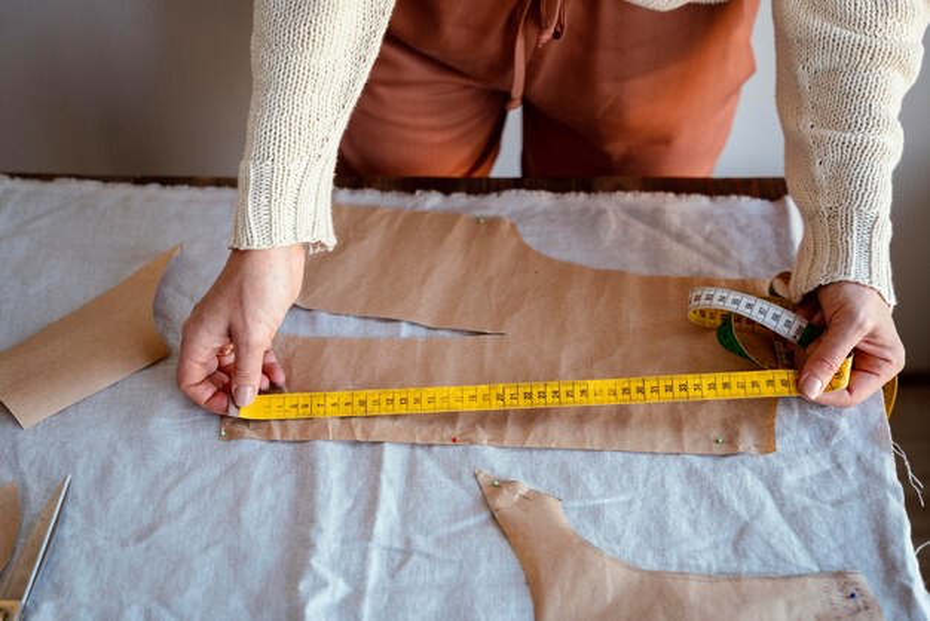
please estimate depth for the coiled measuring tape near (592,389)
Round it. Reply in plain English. Approximately 85 cm.
